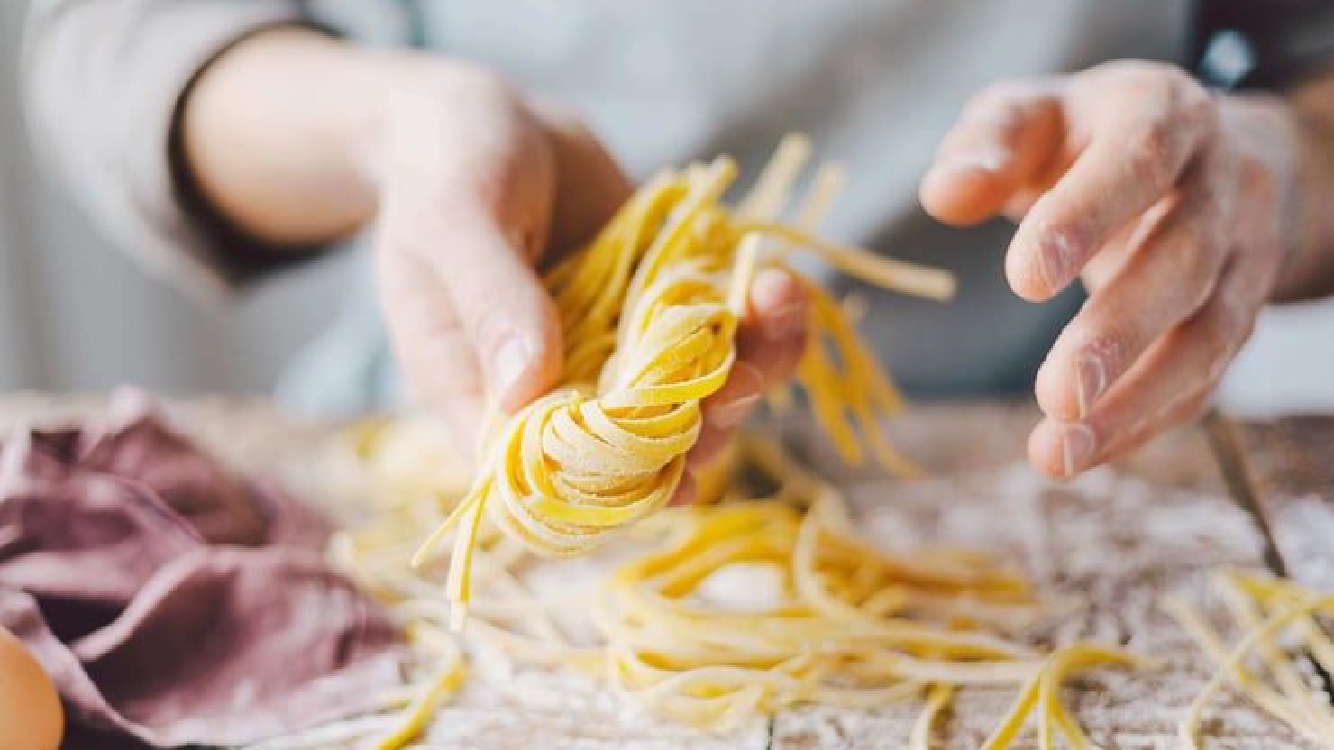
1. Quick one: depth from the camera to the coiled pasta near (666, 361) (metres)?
0.595
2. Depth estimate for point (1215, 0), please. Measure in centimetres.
88.8
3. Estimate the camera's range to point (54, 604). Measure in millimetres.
628
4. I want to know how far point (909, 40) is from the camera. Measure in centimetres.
87.0
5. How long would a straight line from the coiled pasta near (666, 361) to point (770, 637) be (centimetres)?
10.1
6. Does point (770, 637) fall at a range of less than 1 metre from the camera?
yes
